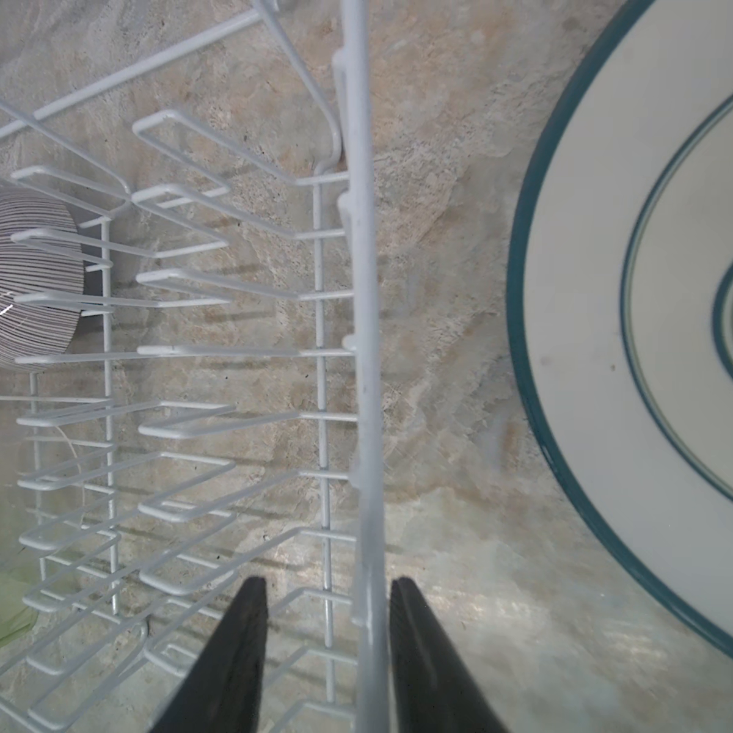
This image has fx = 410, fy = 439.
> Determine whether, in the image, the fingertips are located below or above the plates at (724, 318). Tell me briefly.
In the image, the fingertips are below the plates at (724, 318).
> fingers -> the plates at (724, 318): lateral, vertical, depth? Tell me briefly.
Roughly 4.7 inches right, 1.8 inches up and 2.0 inches forward.
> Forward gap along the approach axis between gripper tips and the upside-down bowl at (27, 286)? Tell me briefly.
The upside-down bowl at (27, 286): 6.6 inches.
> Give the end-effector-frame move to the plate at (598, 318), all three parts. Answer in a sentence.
Shift 3.4 inches right, 1.6 inches up and 2.3 inches forward.
